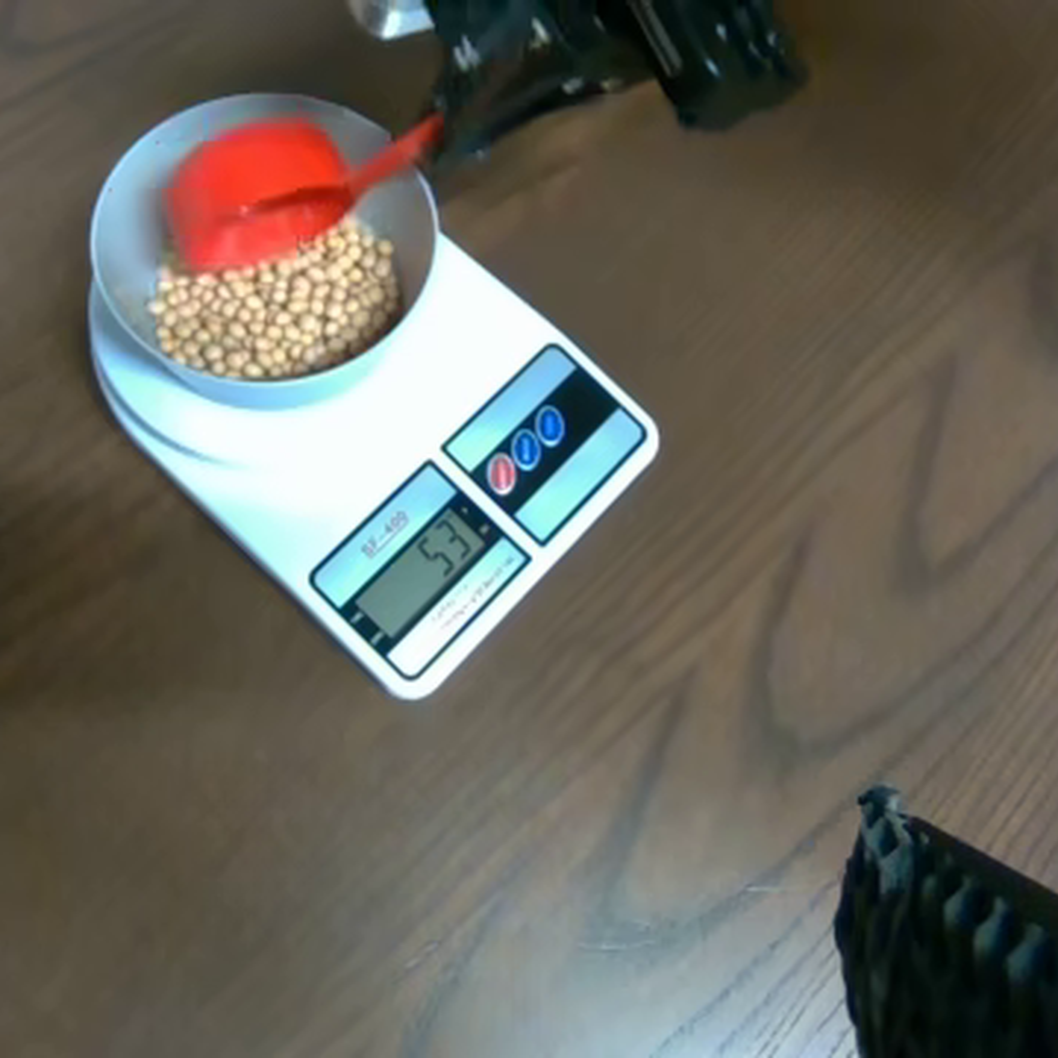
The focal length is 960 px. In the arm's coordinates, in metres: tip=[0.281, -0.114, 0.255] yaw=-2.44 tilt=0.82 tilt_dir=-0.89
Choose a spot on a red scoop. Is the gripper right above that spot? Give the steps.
Red scoop: at (263, 189)
Where the gripper would land: (375, 884)
Gap right in the picture ≈ -0.040 m
Gap up in the picture ≈ 0.202 m
Picture right, in the arm's axes = (cos(yaw), sin(yaw)) = (cos(-2.44), sin(-2.44)) = (-0.764, -0.645)
Picture up, in the arm's axes = (-sin(yaw), cos(yaw)) = (0.645, -0.764)
Move = gap right * picture right + gap up * picture up = -0.040 * (-0.764, -0.645) + 0.202 * (0.645, -0.764) = (0.161, -0.129) m
New position = tip + move = (0.281, -0.114) + (0.161, -0.129) = (0.442, -0.243) m
Length of the move = sqrt(0.161^2 + (-0.129)^2) = 0.206 m
Lined up (within 0.02 m)? 0.206 >= 0.02, so no
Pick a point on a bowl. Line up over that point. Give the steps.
Bowl: at (395, 210)
Where the gripper would land: (375, 884)
Gap right in the picture ≈ 0.002 m
Gap up in the picture ≈ 0.234 m
Picture right, in the arm's axes = (cos(yaw), sin(yaw)) = (cos(-2.44), sin(-2.44)) = (-0.764, -0.645)
Picture up, in the arm's axes = (-sin(yaw), cos(yaw)) = (0.645, -0.764)
Move = gap right * picture right + gap up * picture up = 0.002 * (-0.764, -0.645) + 0.234 * (0.645, -0.764) = (0.149, -0.180) m
New position = tip + move = (0.281, -0.114) + (0.149, -0.180) = (0.430, -0.294) m
Length of the move = sqrt(0.149^2 + (-0.180)^2) = 0.234 m
Lined up to begin with (within 0.02 m)? 0.234 >= 0.02, so no
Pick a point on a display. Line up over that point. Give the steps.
Display: at (445, 548)
Where the gripper would land: (375, 884)
Gap right in the picture ≈ 0.024 m
Gap up in the picture ≈ 0.120 m
Picture right, in the arm's axes = (cos(yaw), sin(yaw)) = (cos(-2.44), sin(-2.44)) = (-0.764, -0.645)
Picture up, in the arm's axes = (-sin(yaw), cos(yaw)) = (0.645, -0.764)
Move = gap right * picture right + gap up * picture up = 0.024 * (-0.764, -0.645) + 0.120 * (0.645, -0.764) = (0.059, -0.107) m
New position = tip + move = (0.281, -0.114) + (0.059, -0.107) = (0.340, -0.221) m
Length of the move = sqrt(0.059^2 + (-0.107)^2) = 0.122 m
Lined up to begin with (within 0.02 m)? 0.122 >= 0.02, so no
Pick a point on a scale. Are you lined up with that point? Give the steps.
Scale: at (407, 495)
Where the gripper would land: (375, 884)
Gap right in the picture ≈ 0.009 m
Gap up in the picture ≈ 0.139 m
Picture right, in the arm's axes = (cos(yaw), sin(yaw)) = (cos(-2.44), sin(-2.44)) = (-0.764, -0.645)
Picture up, in the arm's axes = (-sin(yaw), cos(yaw)) = (0.645, -0.764)
Move = gap right * picture right + gap up * picture up = 0.009 * (-0.764, -0.645) + 0.139 * (0.645, -0.764) = (0.083, -0.112) m
New position = tip + move = (0.281, -0.114) + (0.083, -0.112) = (0.364, -0.226) m
Length of the move = sqrt(0.083^2 + (-0.112)^2) = 0.139 m
Lined up (within 0.02 m)? 0.139 >= 0.02, so no
